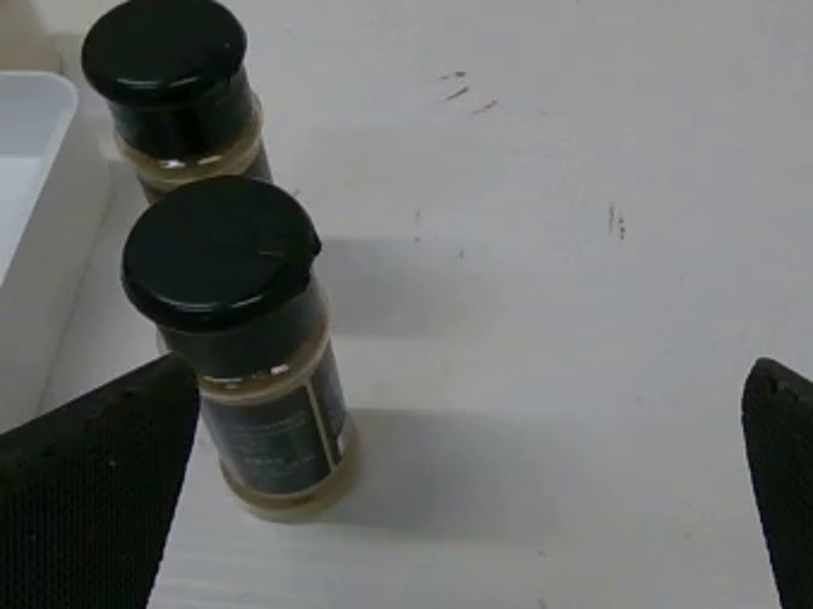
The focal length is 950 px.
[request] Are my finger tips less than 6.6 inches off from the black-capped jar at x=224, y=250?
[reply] yes
